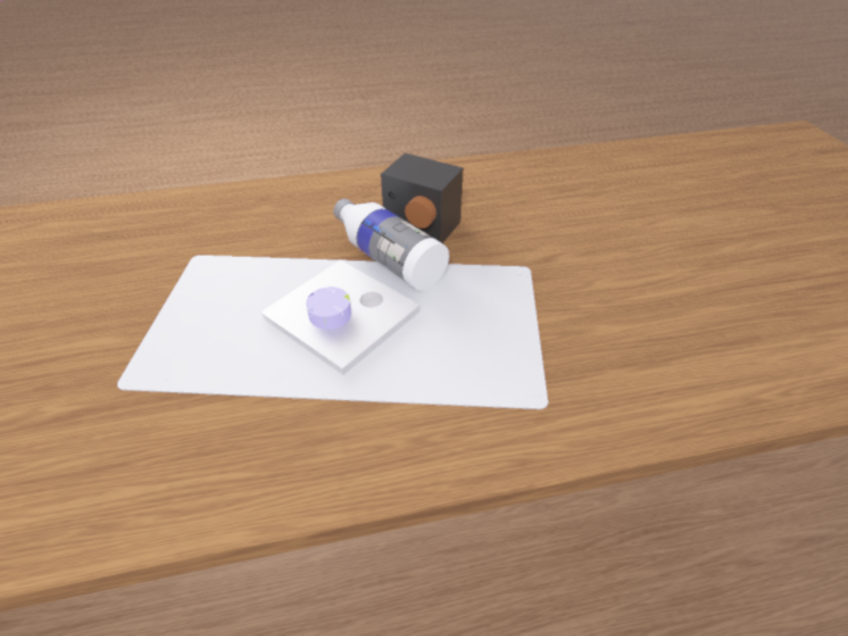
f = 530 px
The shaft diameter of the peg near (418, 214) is 39 mm.
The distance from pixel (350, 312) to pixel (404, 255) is 94 mm.
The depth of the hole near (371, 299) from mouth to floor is 10 mm.
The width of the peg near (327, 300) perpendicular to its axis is 51 mm.
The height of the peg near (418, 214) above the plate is 14 mm.
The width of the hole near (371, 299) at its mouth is 29 mm.
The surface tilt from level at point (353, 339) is 0°.
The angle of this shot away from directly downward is 46°.
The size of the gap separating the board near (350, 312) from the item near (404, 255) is 16 mm.
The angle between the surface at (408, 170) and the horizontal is 0°.
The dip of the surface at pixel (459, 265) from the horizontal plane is 4°.
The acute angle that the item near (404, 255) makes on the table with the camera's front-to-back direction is 43°.
